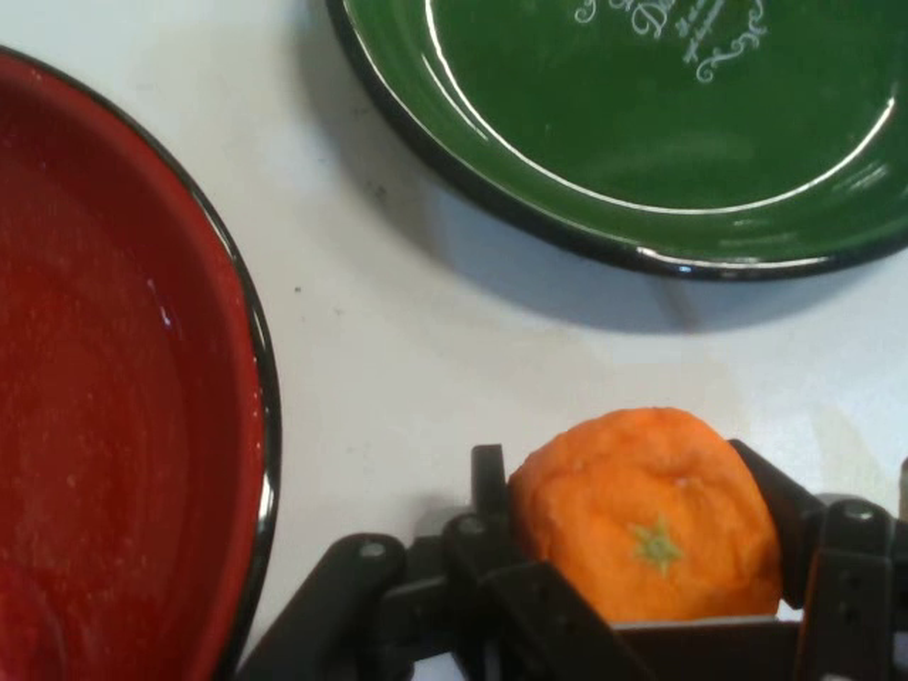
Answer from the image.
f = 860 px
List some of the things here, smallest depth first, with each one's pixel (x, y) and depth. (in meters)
red plate: [139, 403]; 0.222 m
green plate: [705, 138]; 0.267 m

